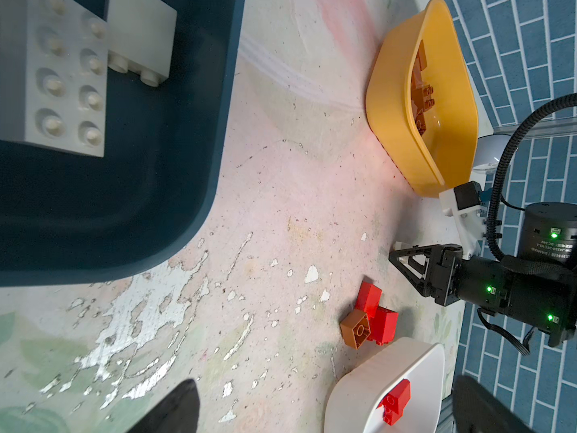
Operator: What side-to-side motion aligns the claw with the white bricks at pixel (53,65)? [cm] Answer in JSON. Use signs: + is left.
Robot: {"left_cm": 12.3}
Operator: remaining gripper advance to the white bricks at pixel (53,65)? [cm] Answer in JSON.
Robot: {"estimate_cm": 7.8}
